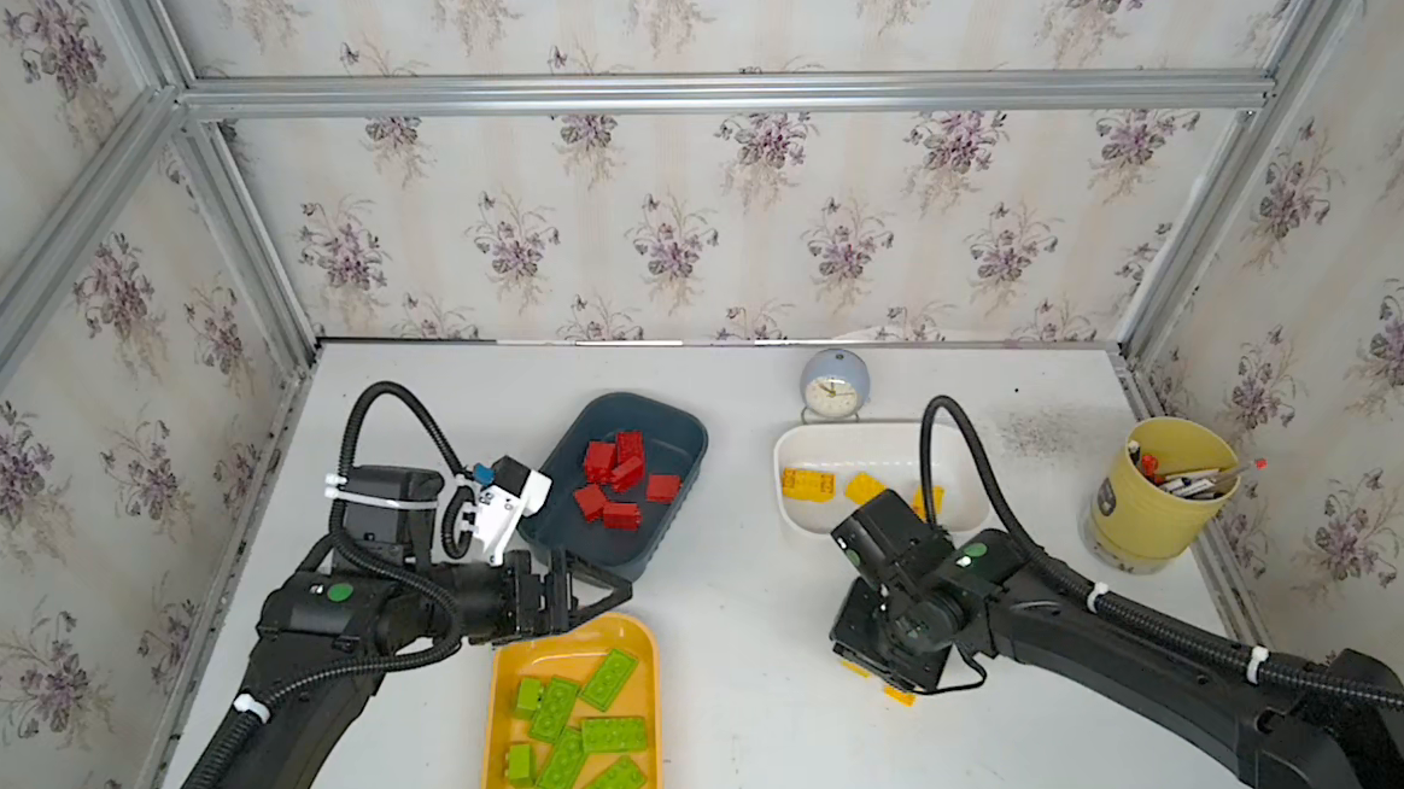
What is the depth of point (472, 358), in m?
1.26
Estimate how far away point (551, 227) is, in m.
1.17
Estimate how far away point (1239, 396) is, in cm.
109.3
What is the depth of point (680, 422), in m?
1.08
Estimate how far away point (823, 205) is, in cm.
115.4
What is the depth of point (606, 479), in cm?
106.5
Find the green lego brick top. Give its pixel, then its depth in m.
(598, 735), 0.858 m
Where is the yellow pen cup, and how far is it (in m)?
(1168, 478), 0.987 m
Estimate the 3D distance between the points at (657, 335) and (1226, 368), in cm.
73.9
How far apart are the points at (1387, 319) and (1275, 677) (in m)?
0.59
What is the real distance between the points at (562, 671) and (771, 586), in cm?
24.8
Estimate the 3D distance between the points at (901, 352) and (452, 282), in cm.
64.2
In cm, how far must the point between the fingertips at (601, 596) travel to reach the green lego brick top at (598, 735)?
18.8
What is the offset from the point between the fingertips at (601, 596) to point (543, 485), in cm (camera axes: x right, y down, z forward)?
-4.6, -9.6, -2.0
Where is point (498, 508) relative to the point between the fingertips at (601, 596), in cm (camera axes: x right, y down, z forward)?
-7.9, -7.8, -3.7
